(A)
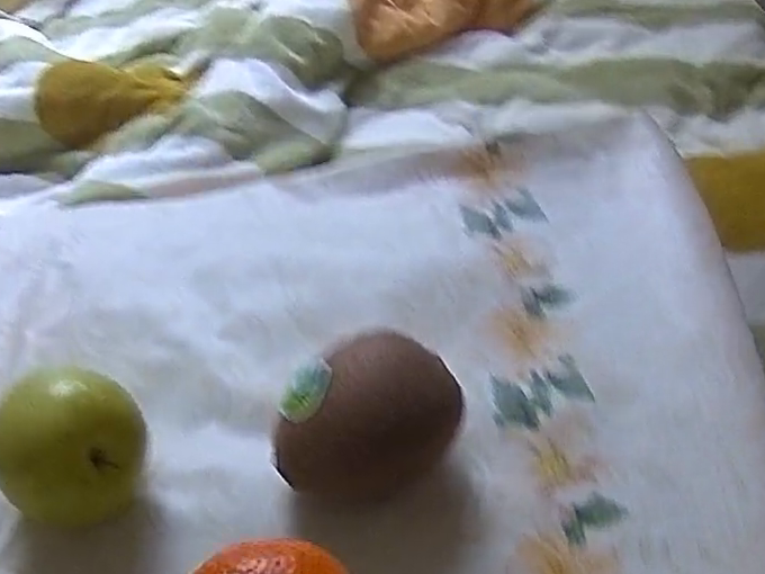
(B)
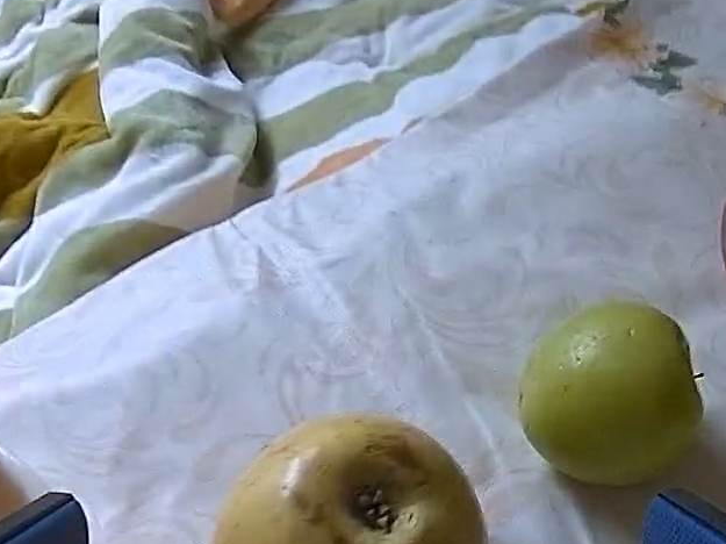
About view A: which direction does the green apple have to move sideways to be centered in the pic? Right.
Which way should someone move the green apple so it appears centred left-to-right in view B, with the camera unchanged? Left.
